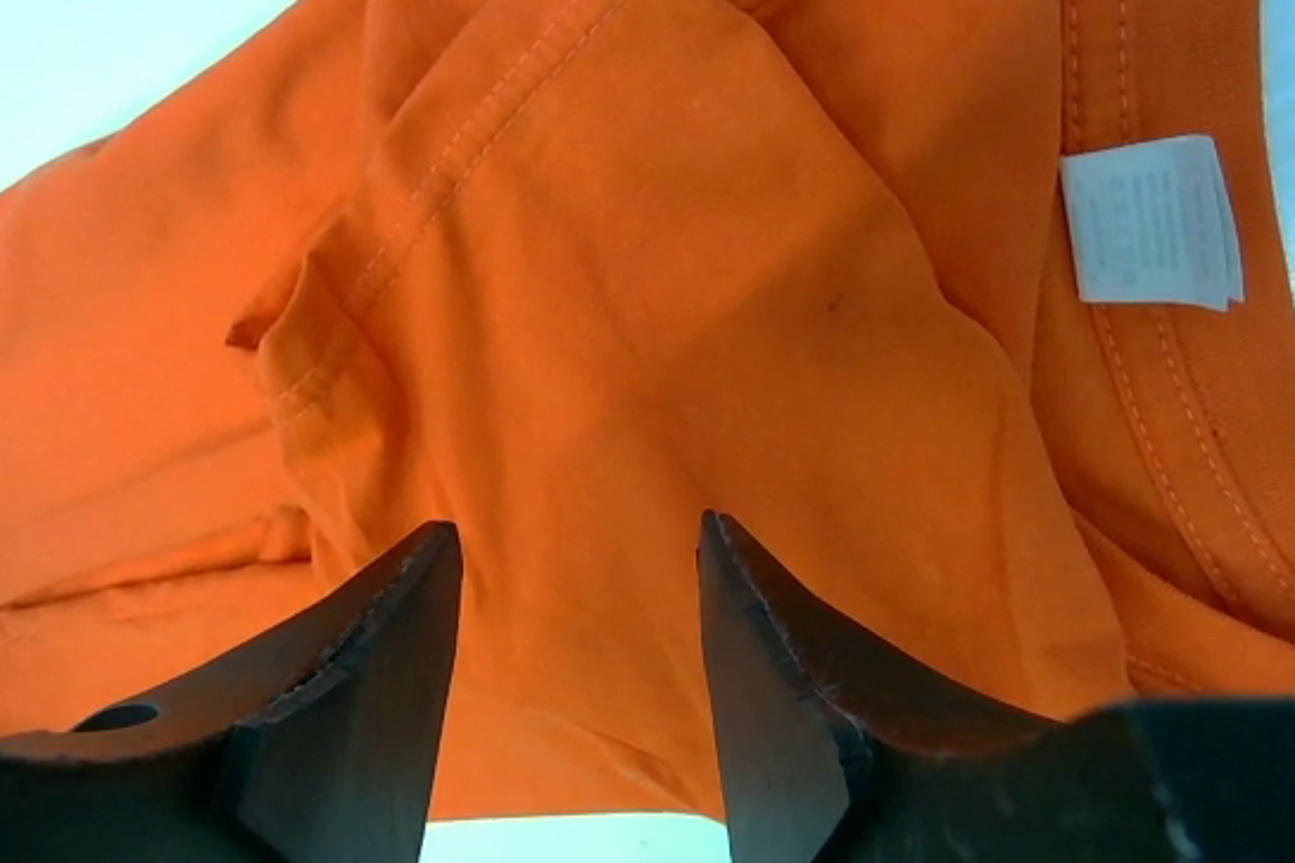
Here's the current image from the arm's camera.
If I pad the canvas so the small white tag seen at x=1146, y=205 ends up centred, which side needs the extra padding, right or left?
1: right
2: left
1: right
To centre the small white tag seen at x=1146, y=205, which direction would be counterproductive to pan, left or right?
1: left
2: right
1: left
